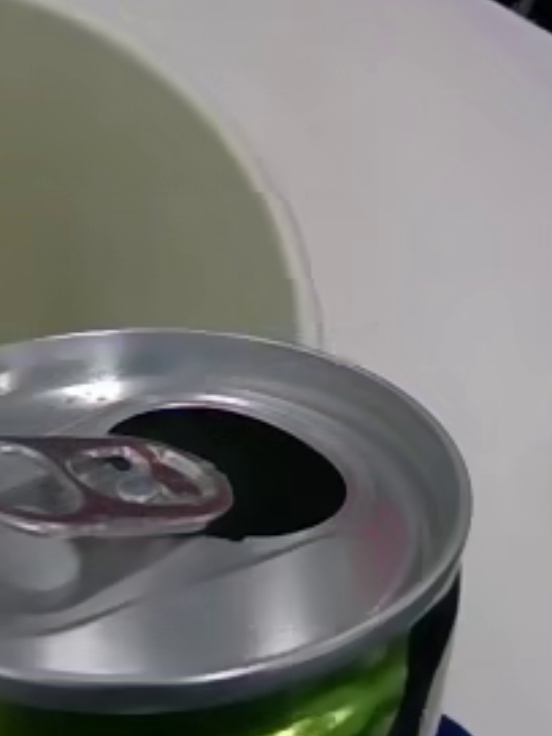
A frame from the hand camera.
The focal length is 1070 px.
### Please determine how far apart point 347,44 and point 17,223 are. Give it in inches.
roughly 14.0 inches

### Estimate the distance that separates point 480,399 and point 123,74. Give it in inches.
Close to 12.4 inches.

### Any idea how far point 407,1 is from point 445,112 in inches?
It comes to 3.4 inches.

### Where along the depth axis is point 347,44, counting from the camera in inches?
Approximately 25.2 inches.

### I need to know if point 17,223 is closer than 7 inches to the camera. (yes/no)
No.

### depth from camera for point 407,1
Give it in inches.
Roughly 26.5 inches.

